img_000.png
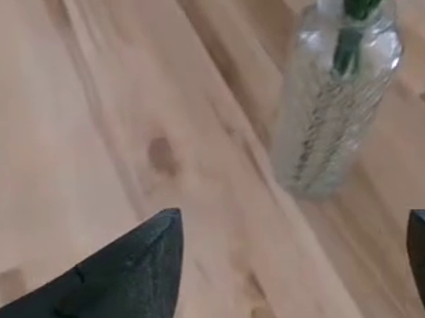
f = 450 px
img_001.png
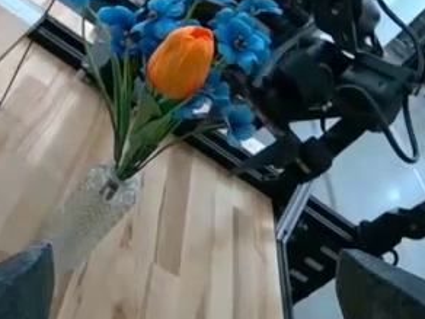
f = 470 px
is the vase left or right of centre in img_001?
Left
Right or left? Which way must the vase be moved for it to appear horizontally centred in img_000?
Left
